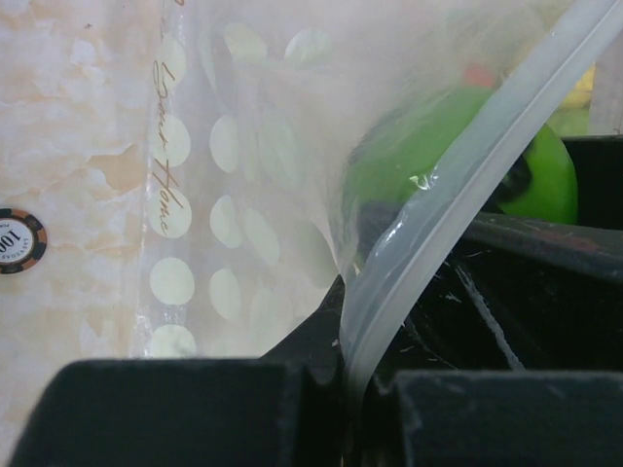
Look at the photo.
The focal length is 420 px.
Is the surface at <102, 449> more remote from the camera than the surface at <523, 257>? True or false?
False
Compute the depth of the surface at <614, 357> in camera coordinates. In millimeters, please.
Approx. 67 mm
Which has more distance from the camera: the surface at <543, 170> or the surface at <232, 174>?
The surface at <232, 174>
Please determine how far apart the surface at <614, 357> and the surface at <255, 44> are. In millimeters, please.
Approx. 309 mm
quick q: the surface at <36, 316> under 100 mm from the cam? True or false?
False
